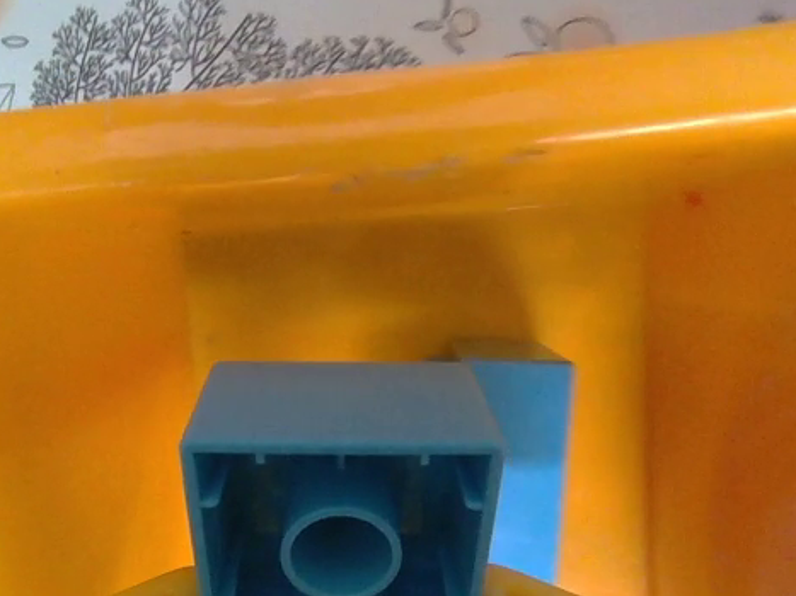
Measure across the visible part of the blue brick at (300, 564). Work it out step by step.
Physical size ~ 3.1 cm
Opposite edges: (196, 564), (486, 564)
Apparent size = 486 - 196 = 290 px
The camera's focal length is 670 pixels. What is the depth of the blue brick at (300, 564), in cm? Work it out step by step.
Depth = focal length * physical size / apparent size = 670 * 3.1 / 290 = 7.2 cm
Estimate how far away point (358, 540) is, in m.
0.079
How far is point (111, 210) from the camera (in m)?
0.084
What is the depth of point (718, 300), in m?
0.107
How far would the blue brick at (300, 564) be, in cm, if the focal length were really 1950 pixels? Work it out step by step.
Depth = focal length * physical size / apparent size = 1950 * 3.1 / 290 = 20.8 cm
